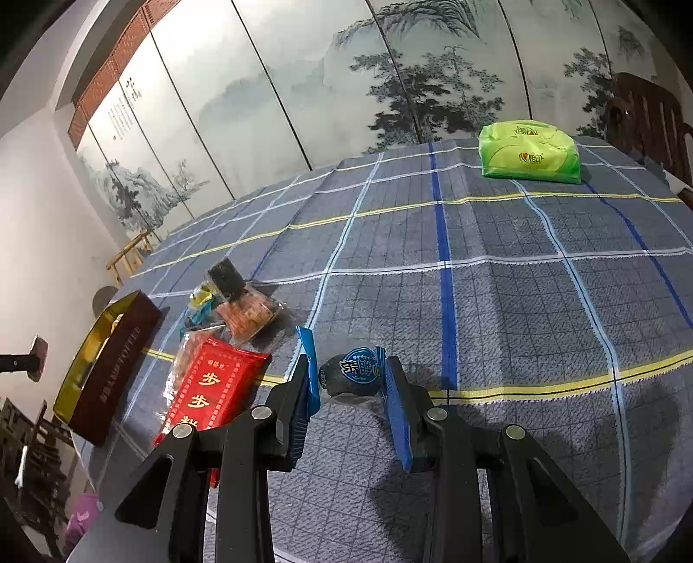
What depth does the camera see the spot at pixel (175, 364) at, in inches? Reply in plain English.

From the viewpoint of this photo, the spot at pixel (175, 364) is 8.0 in away.

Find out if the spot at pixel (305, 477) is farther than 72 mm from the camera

Yep

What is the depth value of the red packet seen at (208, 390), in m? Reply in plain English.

The red packet seen at (208, 390) appears at a camera distance of 0.168 m.

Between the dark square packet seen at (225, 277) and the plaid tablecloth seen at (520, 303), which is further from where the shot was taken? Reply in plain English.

Of the plaid tablecloth seen at (520, 303) and the dark square packet seen at (225, 277), the more distant from the viewpoint is the dark square packet.

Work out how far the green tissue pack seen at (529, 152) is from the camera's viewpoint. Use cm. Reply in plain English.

The depth of the green tissue pack seen at (529, 152) is 23.0 cm.

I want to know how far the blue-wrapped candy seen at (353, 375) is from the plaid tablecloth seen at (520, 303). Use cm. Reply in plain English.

The 3D distance between the blue-wrapped candy seen at (353, 375) and the plaid tablecloth seen at (520, 303) comes to 12.3 cm.

